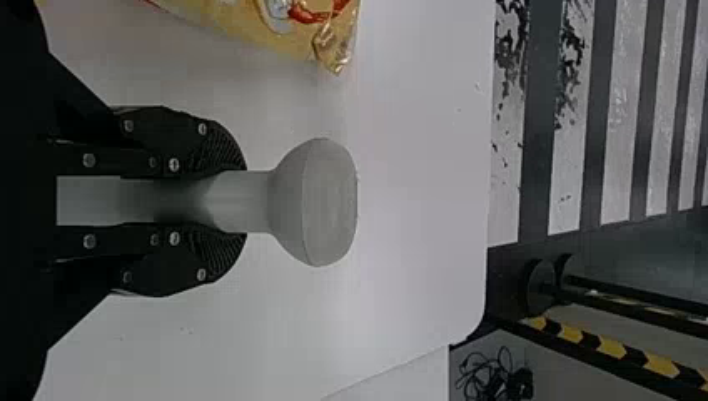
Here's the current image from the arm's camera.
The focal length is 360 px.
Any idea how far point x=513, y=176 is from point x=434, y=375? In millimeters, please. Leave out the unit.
1560
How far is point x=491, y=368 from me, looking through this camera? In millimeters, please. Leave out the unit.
1859
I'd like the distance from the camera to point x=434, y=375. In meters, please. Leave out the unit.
0.499
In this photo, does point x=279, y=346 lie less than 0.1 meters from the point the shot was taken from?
no
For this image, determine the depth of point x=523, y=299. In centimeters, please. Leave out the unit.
199.9
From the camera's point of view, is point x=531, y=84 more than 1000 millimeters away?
yes
